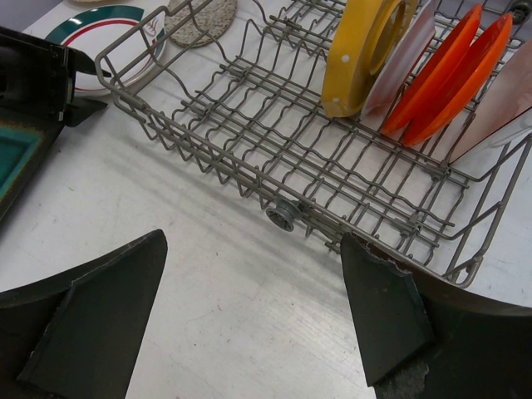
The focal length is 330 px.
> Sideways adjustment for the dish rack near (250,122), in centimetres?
left 1.6 centimetres
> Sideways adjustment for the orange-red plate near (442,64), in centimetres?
right 16.2 centimetres
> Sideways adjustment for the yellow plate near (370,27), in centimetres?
right 9.4 centimetres
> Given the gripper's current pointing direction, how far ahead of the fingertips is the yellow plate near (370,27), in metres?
about 0.212 metres
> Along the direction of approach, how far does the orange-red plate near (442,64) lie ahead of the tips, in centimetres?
about 19.7 centimetres
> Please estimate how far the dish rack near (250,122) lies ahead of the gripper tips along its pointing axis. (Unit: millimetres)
about 270 millimetres
